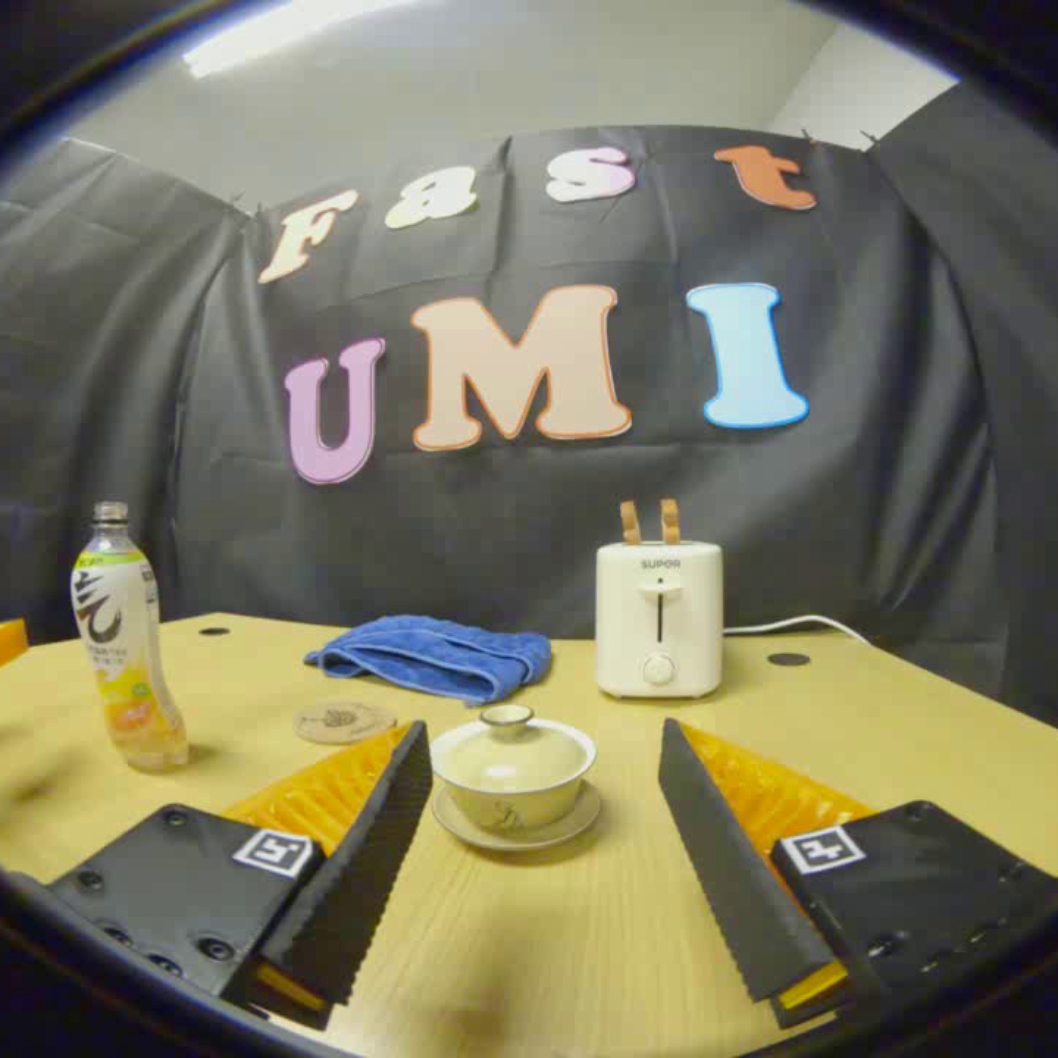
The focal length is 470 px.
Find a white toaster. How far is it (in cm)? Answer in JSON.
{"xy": [656, 619], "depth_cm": 46.8}
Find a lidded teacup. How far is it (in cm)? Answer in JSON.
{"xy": [512, 767], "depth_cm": 21.9}
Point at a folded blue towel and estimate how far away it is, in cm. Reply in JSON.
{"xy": [434, 653], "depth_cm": 52.8}
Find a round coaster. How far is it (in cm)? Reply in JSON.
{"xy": [341, 723], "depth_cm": 38.4}
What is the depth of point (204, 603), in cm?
89.2
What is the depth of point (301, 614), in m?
0.939
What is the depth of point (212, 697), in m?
0.401
